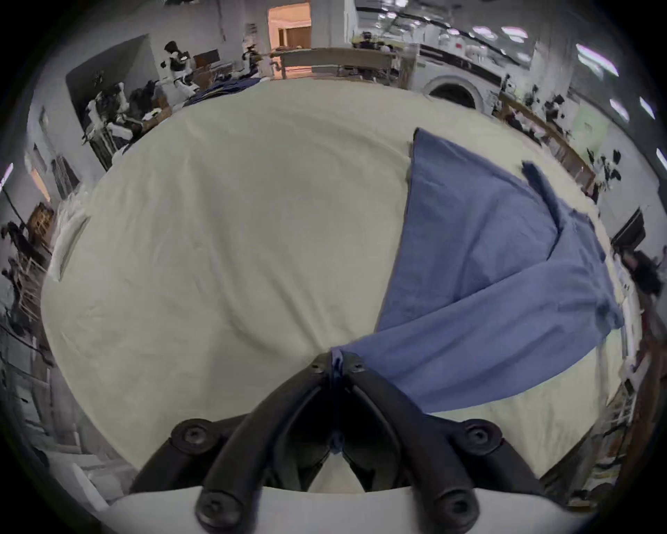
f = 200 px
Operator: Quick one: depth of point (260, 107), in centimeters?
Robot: About 32.5 cm from the camera.
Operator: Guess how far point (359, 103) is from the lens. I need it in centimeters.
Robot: About 33.4 cm.
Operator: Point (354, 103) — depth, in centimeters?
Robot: That's 33.5 cm.
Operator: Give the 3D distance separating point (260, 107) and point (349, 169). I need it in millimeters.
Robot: Approximately 335 mm.
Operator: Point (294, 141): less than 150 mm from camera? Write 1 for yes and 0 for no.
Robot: 0
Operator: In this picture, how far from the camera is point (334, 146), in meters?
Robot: 0.220 m from the camera.
